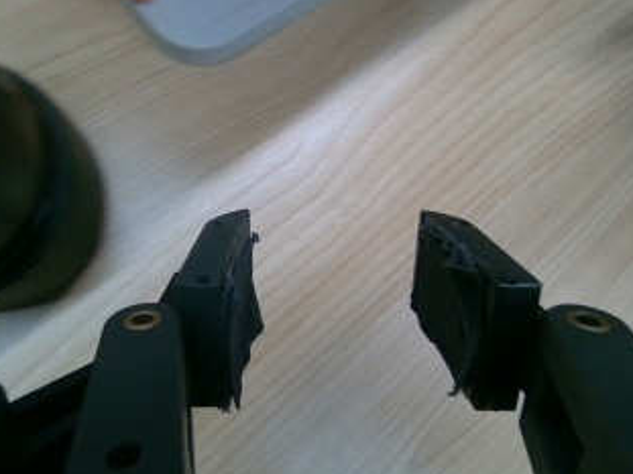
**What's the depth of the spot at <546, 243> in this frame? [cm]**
21.0 centimetres

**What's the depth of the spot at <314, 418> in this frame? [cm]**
16.9 centimetres

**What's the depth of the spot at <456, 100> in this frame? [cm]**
21.0 centimetres

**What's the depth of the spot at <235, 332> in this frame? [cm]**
8.4 centimetres

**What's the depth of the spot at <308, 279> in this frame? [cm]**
17.7 centimetres

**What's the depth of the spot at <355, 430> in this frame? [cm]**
17.2 centimetres

